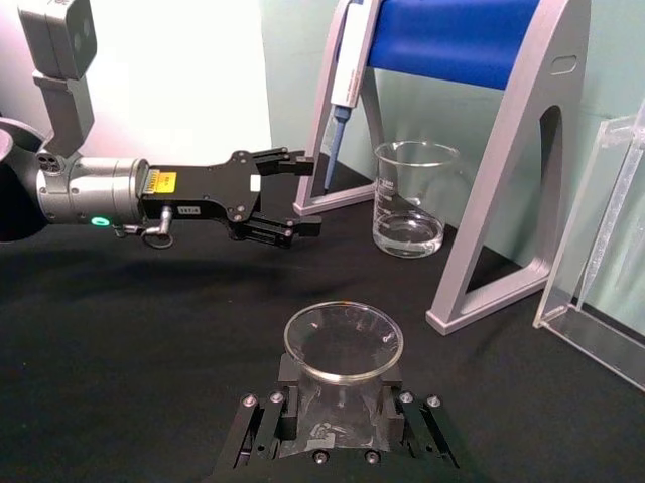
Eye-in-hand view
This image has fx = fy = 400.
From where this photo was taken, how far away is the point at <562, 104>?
0.30 metres
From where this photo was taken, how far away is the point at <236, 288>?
0.42 metres
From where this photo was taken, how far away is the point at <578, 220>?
0.31 metres
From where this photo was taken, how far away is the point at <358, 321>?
0.16 metres
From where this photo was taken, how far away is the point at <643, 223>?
0.33 metres
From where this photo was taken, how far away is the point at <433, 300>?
0.40 metres
